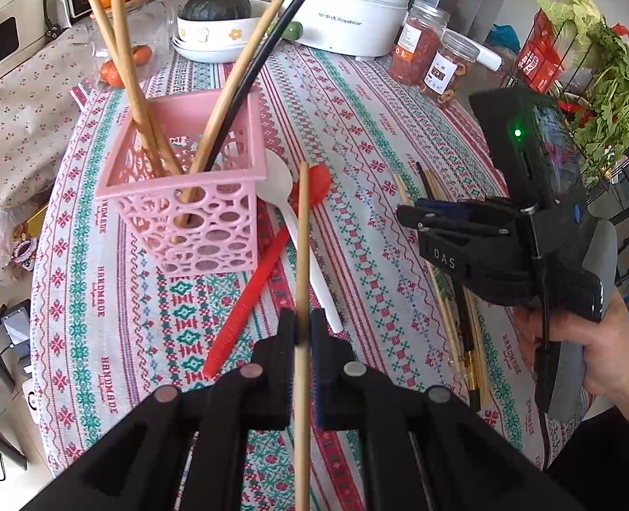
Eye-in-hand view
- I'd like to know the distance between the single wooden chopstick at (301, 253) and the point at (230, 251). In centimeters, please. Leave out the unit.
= 4.9
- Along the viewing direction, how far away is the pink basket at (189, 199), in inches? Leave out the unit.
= 4.4
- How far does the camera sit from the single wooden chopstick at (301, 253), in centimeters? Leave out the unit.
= 14.0
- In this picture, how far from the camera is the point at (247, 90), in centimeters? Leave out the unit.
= 12.6
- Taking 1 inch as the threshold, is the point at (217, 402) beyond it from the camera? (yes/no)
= yes
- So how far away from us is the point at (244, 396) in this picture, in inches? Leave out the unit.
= 2.7
